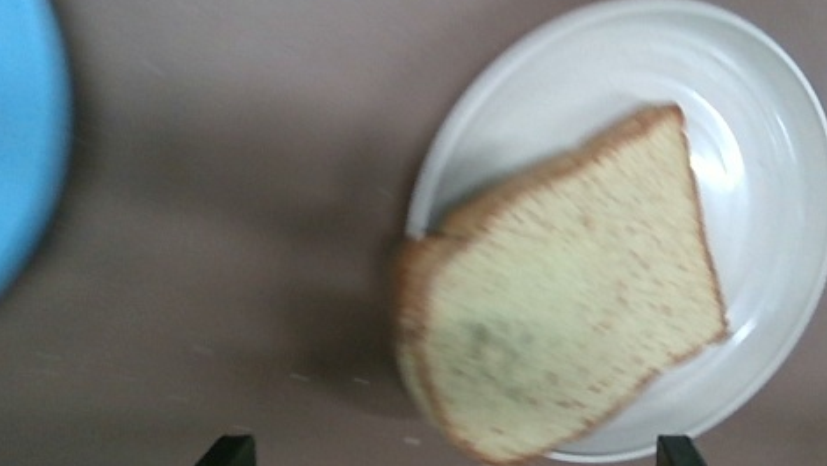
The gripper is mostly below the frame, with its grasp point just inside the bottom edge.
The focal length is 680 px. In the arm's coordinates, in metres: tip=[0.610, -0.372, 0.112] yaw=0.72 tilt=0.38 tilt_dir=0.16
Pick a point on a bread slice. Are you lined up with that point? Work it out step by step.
Bread slice: at (562, 289)
Going straight down, the gripper lands at: (395, 306)
Error right in the picture ≈ 0.065 m
Error up in the picture ≈ -0.005 m, after correcting for the viewing angle (in raw pixels, the point is above the landing spot)
Picture right, in the arm's axes = (cos(yaw), sin(yaw)) = (cos(0.72), sin(0.72)) = (0.752, 0.659)
Picture up, in the arm's axes = (-sin(yaw), cos(yaw)) = (-0.659, 0.752)
Move = error right × picture right + error up × picture up = 0.065 × (0.752, 0.659) + (-0.005) × (-0.659, 0.752) = (0.052, 0.039) m
Target = tip + move = (0.610, -0.372) + (0.052, 0.039) = (0.662, -0.333) m
Length of the move = √(0.052² + 0.039²) = 0.065 m
Lined up (within 0.02 m)? 0.065 ≥ 0.02, so no
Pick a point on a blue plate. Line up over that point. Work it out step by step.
Blue plate: at (0, 80)
Going straight down, the gripper lands at: (395, 306)
Error right in the picture ≈ -0.113 m
Error up in the picture ≈ 0.083 m
Picture right, in the arm's axes = (cos(yaw), sin(yaw)) = (cos(0.72), sin(0.72)) = (0.752, 0.659)
Picture up, in the arm's axes = (-sin(yaw), cos(yaw)) = (-0.659, 0.752)
Move = error right × picture right + error up × picture up = -0.113 × (0.752, 0.659) + 0.083 × (-0.659, 0.752) = (-0.140, -0.012) m
Target = tip + move = (0.610, -0.372) + (-0.140, -0.012) = (0.470, -0.384) m
Length of the move = √((-0.140)² + (-0.012)²) = 0.141 m
Lined up to begin with (within 0.02 m)? 0.141 ≥ 0.02, so no
